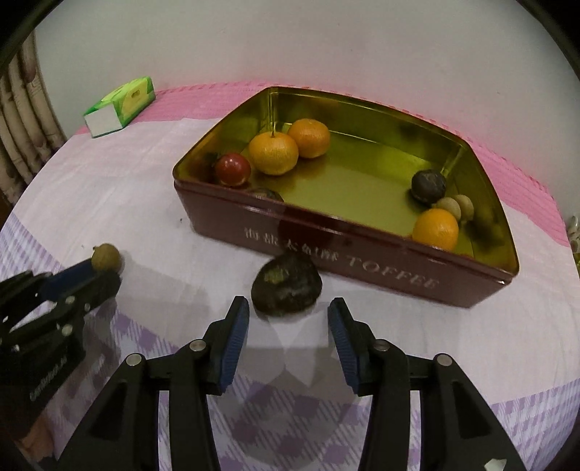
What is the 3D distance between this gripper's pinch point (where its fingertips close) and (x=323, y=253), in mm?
38

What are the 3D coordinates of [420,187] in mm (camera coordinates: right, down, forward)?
(117, -52, 168)

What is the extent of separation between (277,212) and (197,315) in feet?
0.257

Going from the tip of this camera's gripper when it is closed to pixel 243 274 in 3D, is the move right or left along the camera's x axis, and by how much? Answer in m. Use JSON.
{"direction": "left", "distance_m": 0.029}

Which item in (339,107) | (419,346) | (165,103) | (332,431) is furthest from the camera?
(165,103)

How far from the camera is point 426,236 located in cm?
12.9

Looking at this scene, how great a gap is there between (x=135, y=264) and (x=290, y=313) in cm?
12.1

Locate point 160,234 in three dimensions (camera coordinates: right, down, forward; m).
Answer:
(-0.099, -0.009, 0.154)

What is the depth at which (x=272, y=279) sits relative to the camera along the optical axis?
0.371 ft

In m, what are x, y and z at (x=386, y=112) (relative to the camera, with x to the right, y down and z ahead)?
(0.105, -0.142, 0.190)

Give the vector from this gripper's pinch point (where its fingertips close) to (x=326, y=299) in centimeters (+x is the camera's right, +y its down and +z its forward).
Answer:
(2.2, -0.4, 0.2)

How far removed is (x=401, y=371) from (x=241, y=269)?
0.359 ft

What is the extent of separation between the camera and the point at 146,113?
11.71 inches

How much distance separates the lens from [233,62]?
0.302 meters

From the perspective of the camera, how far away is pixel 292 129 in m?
0.184

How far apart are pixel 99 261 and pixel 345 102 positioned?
10.56 inches

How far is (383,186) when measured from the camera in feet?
0.617

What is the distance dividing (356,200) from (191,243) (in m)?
0.133

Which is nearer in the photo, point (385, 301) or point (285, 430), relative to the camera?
point (285, 430)

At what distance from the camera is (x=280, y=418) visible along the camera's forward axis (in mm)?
93

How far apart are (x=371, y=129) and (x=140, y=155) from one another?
0.278 metres

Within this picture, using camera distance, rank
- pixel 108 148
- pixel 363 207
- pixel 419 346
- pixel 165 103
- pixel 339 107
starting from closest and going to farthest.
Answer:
pixel 419 346
pixel 363 207
pixel 339 107
pixel 108 148
pixel 165 103

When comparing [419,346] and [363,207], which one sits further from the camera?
[363,207]

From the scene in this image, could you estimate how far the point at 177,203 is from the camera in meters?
0.171

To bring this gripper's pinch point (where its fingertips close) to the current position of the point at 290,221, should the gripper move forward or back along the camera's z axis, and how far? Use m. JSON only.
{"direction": "back", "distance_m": 0.019}

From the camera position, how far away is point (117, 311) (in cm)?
11.9

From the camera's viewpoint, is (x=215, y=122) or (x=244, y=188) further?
(x=215, y=122)
